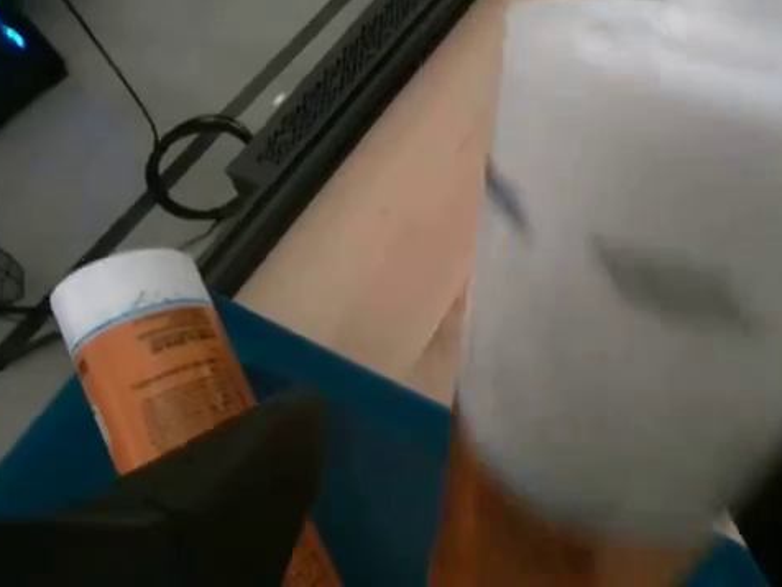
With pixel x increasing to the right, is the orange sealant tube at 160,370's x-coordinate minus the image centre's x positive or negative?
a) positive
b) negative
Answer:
b
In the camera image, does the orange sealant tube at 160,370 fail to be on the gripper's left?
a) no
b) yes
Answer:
a
